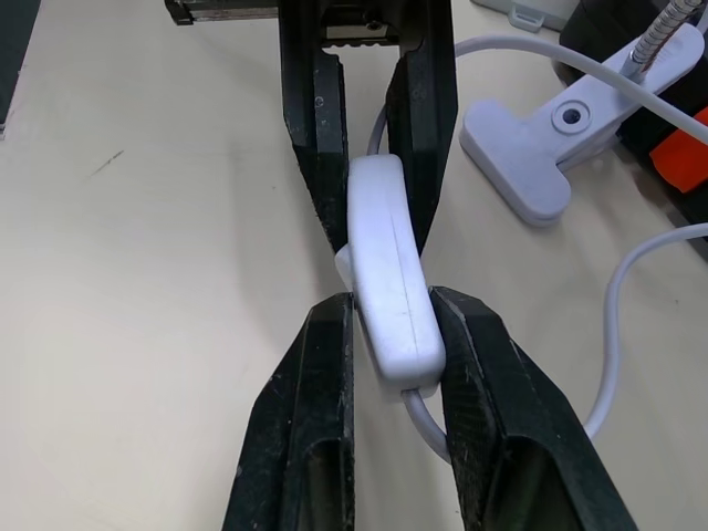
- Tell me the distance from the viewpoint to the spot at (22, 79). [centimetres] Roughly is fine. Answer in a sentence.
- The spot at (22, 79) is at a depth of 21 centimetres.
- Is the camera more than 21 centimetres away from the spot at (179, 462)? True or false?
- false
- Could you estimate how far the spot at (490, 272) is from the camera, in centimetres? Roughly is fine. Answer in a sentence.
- The range from the camera to the spot at (490, 272) is 21 centimetres.
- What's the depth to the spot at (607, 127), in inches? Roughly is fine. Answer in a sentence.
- From where the picture was taken, the spot at (607, 127) is about 9 inches away.
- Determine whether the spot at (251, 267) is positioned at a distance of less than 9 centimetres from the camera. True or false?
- false
